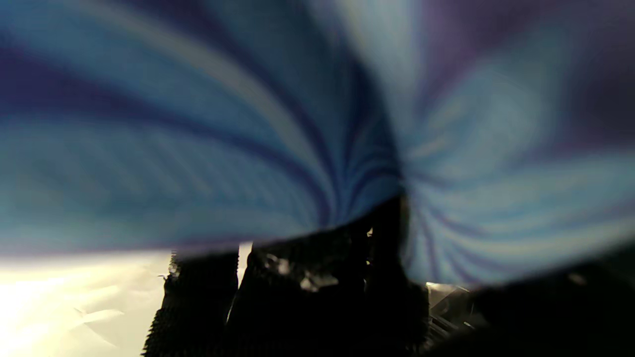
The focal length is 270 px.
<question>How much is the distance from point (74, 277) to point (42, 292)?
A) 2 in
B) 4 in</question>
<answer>A)</answer>
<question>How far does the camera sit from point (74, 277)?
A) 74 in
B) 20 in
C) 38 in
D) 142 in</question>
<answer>B)</answer>
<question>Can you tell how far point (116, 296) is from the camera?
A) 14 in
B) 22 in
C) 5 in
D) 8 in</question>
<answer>B)</answer>
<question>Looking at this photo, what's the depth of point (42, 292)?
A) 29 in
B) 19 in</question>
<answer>B)</answer>
